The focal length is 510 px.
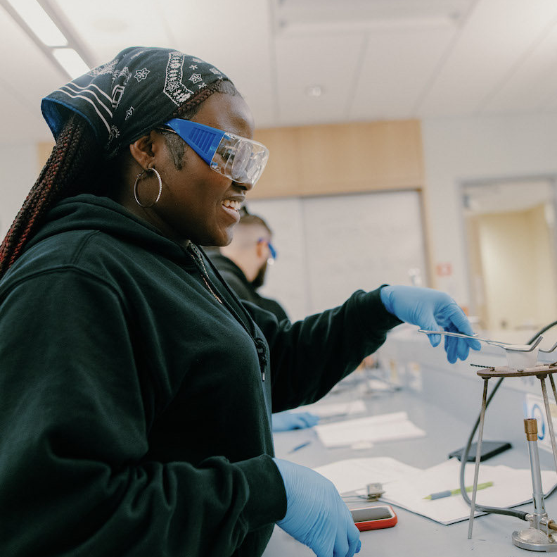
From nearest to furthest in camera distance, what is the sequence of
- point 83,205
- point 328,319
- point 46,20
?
point 83,205, point 328,319, point 46,20

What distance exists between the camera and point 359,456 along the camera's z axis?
1.42m

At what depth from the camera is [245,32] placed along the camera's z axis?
125 inches

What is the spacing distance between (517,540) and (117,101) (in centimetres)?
92

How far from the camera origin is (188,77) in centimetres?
81

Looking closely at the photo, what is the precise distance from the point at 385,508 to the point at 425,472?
10.3 inches

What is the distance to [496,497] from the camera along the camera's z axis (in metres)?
0.98

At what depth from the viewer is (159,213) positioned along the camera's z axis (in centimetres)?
84

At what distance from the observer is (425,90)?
4.20 m

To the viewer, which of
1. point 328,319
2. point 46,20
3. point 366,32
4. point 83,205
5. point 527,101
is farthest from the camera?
point 527,101

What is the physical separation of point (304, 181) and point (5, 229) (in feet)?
8.92

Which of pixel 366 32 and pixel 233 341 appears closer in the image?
pixel 233 341

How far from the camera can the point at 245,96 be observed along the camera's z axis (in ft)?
13.1

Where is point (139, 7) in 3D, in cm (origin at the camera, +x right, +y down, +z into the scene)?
(-77, -150, 284)

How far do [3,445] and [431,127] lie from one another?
4.93 metres

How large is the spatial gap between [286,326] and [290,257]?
360 cm

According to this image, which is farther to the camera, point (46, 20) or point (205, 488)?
point (46, 20)

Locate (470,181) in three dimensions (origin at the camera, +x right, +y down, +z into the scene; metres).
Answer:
(1.82, -0.92, 4.83)

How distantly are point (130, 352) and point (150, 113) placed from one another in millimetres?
407

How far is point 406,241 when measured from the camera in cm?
480

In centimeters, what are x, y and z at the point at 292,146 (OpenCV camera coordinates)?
(13, -123, 475)

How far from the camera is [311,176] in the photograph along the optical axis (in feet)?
15.6

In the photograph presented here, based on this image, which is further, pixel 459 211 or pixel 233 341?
pixel 459 211
